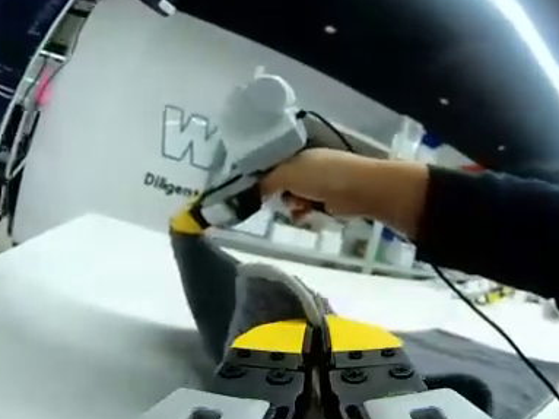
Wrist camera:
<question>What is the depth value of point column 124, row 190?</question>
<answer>approx. 8.3 feet</answer>
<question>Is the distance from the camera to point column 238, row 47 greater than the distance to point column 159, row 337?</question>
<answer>yes</answer>
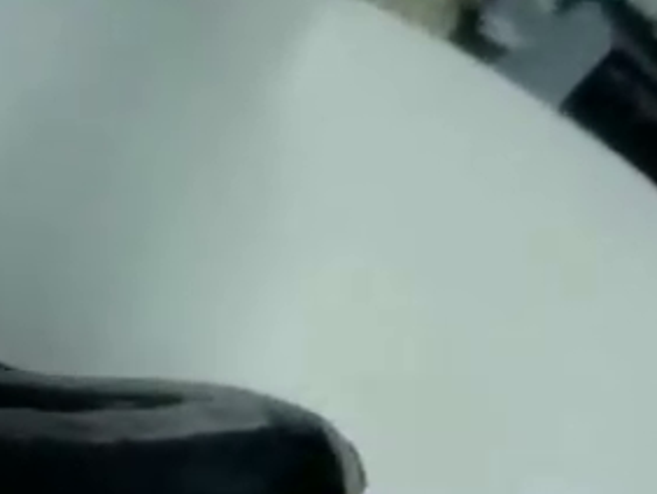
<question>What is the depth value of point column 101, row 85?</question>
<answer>approx. 0.9 feet</answer>
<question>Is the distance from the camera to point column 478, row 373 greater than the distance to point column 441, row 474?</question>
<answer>yes</answer>
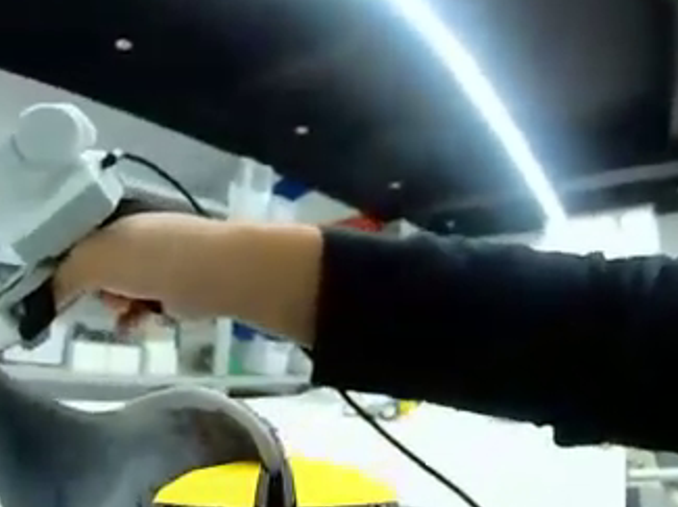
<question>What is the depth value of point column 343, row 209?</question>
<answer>approx. 17.5 feet</answer>
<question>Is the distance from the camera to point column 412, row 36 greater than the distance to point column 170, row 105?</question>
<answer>no</answer>
